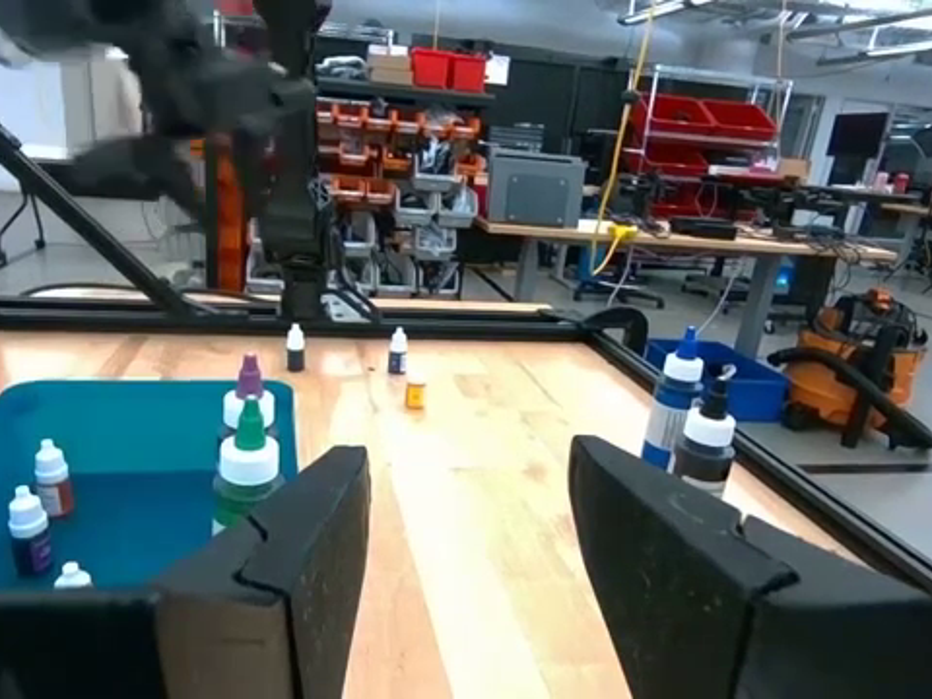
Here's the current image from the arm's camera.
the black cap located at [715, 395] fingertip range (centimetres): 33
the green cap located at [249, 430] lateral displacement relative to the gripper (centimetres; positive means right): -9
Wrist-cam up/down from the gripper axis toward the bottle located at [30, 523]: down
the bottle located at [30, 523] left-right relation to gripper: left
remaining stroke from the fingertips to the green cap located at [249, 430] (centimetres): 17
jaw tips to the bottle located at [30, 523] forward along the gripper's axis (centimetres): 18
